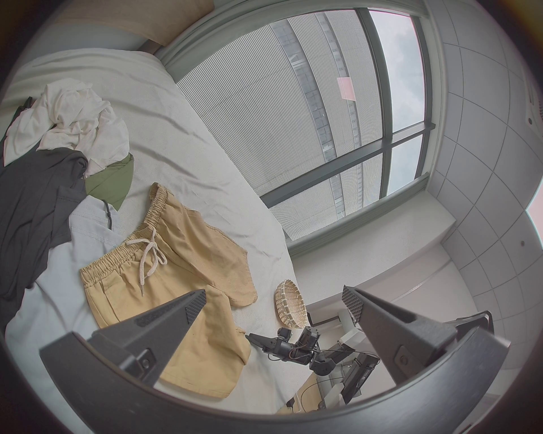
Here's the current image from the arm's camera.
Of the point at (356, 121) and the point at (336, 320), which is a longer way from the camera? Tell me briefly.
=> The point at (336, 320) is more distant.
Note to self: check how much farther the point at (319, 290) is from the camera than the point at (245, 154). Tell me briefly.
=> Depth difference is 60 centimetres.
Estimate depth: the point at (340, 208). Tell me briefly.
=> It's roughly 192 centimetres from the lens.
